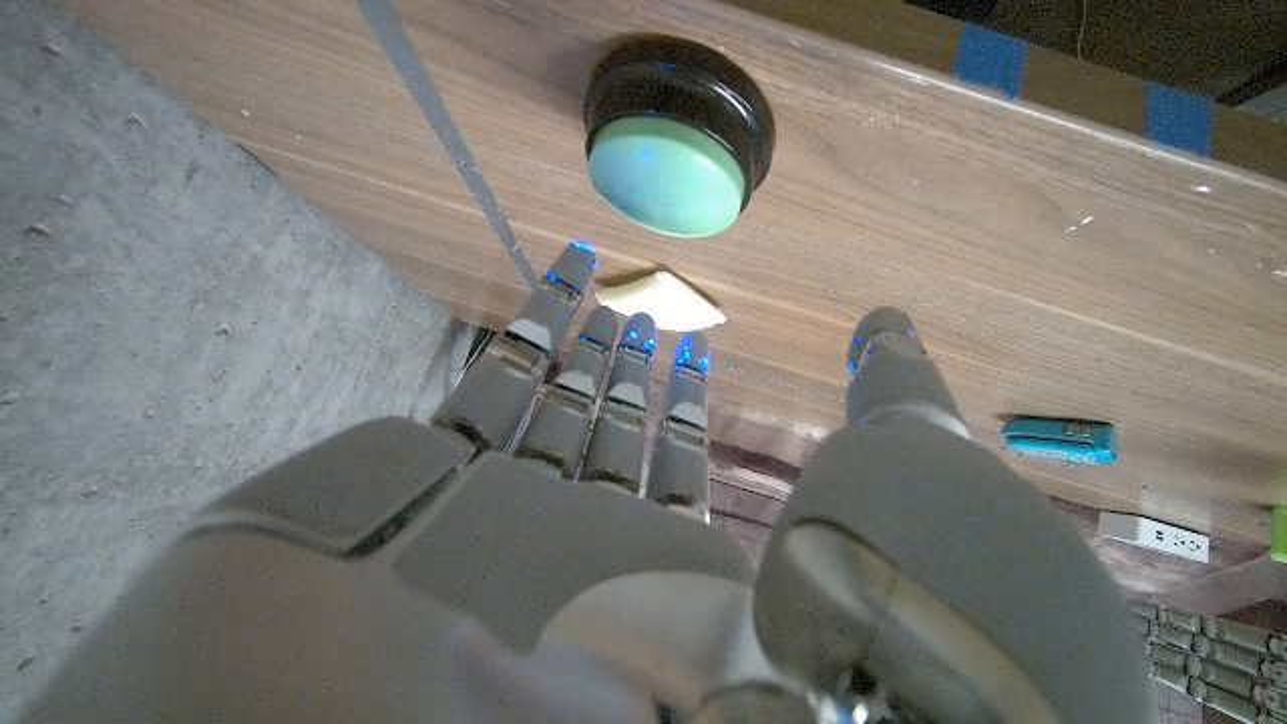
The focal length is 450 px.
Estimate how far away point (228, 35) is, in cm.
23.3
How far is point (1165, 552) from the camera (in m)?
0.86
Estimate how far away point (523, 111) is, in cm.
22.6
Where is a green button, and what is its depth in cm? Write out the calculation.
Location: (668, 177)
Opposite edges: (592, 152), (741, 201)
Size in the image = √((741 − 592)² + (201 − 152)²) = 157 px
Physical size ≈ 6.5 cm
Distance from the camera = focal length × physical size ÷ size in the image = 450 × 6.5 ÷ 157 = 18.6 cm
